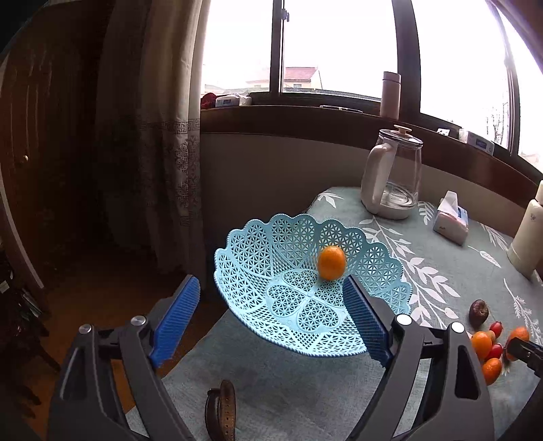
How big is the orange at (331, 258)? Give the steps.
Real size ≈ 4.5 cm
Opposite edges: (331, 246), (331, 280)
Size in pixels = 280 − 246 = 34 px
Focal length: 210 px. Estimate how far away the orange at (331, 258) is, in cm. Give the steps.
Distance from the camera = focal length × real size ÷ size in pixels = 210 × 4.5 ÷ 34 = 27.8 cm
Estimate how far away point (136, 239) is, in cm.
121.2
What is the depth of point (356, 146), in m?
0.602
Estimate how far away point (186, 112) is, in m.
0.697
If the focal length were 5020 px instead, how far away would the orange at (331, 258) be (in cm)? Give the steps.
Distance from the camera = focal length × real size ÷ size in pixels = 5020 × 4.5 ÷ 34 = 664.4 cm
